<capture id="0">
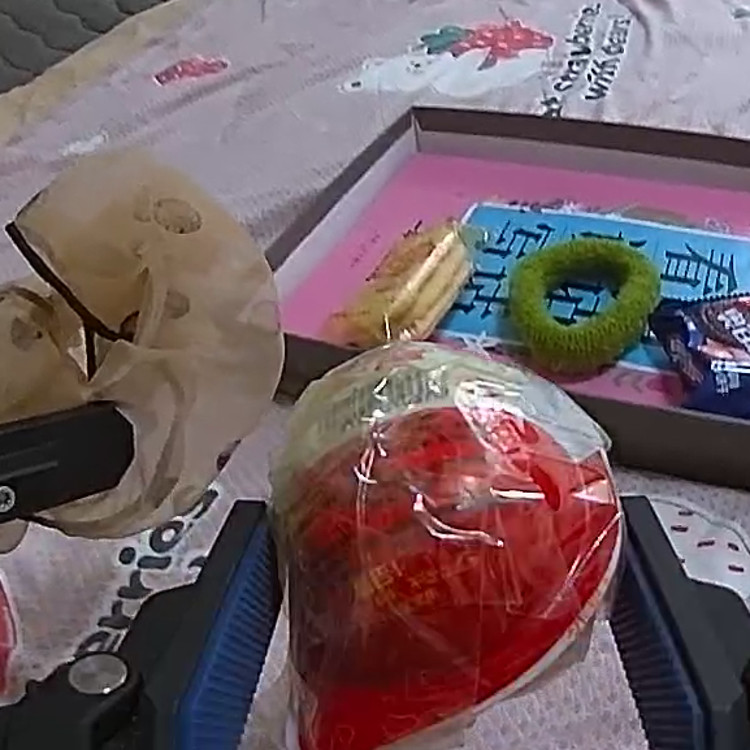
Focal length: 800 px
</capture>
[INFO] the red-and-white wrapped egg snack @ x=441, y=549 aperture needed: 47 mm
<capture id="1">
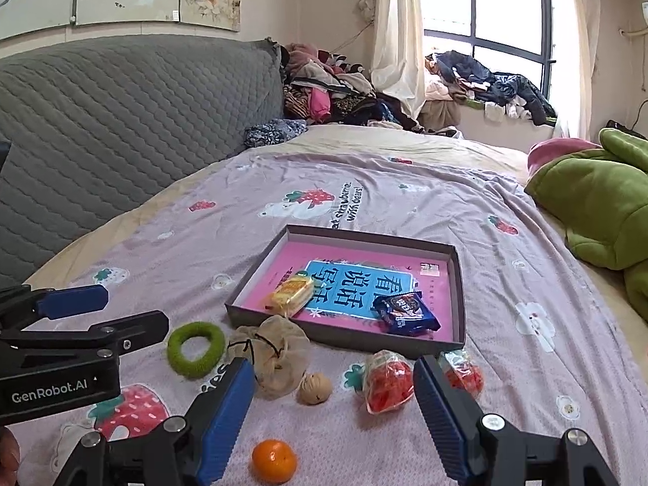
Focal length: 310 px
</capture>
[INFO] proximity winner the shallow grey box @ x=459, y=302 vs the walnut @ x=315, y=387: The walnut
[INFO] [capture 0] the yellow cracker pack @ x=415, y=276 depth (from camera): 343 mm
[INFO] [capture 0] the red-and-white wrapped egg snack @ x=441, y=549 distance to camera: 97 mm
